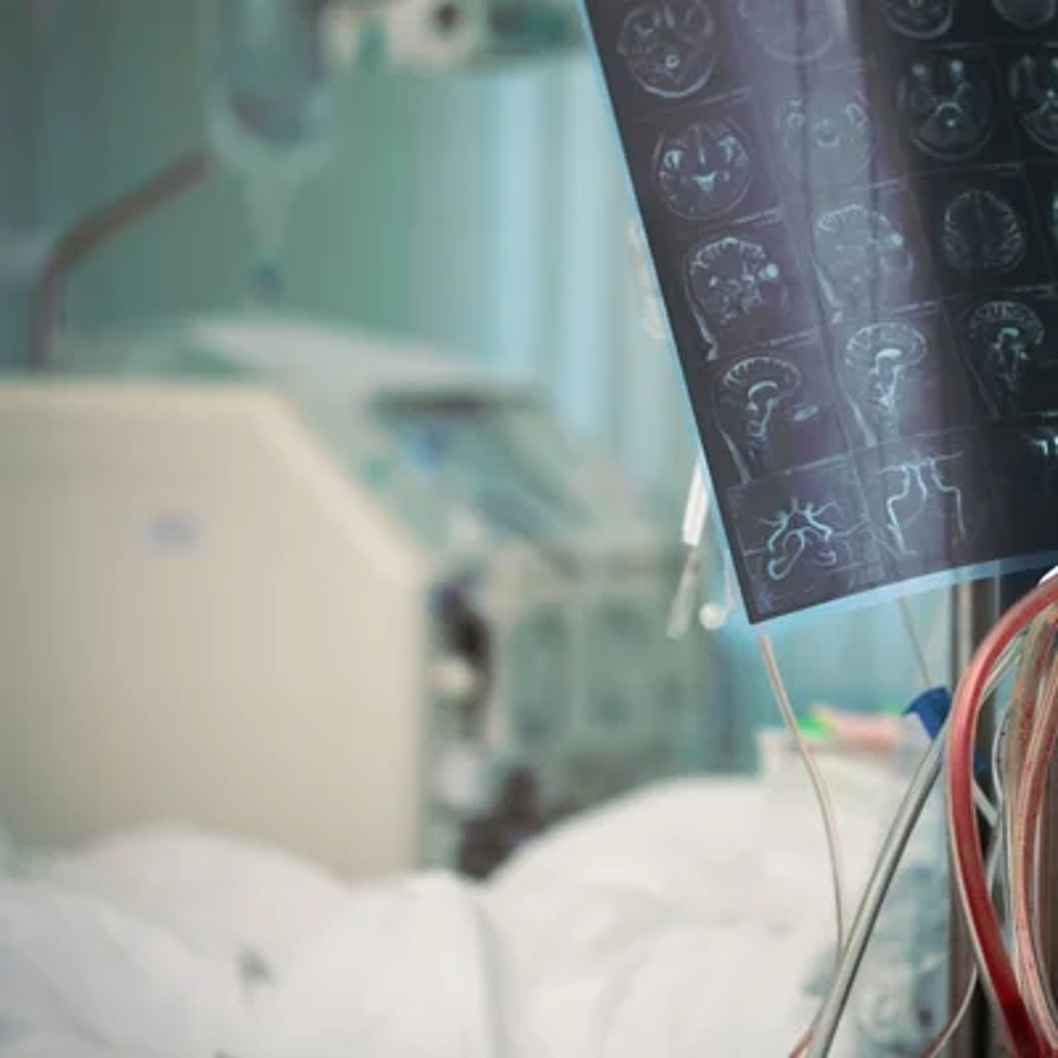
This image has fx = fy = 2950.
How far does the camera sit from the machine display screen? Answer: approximately 2.39 m
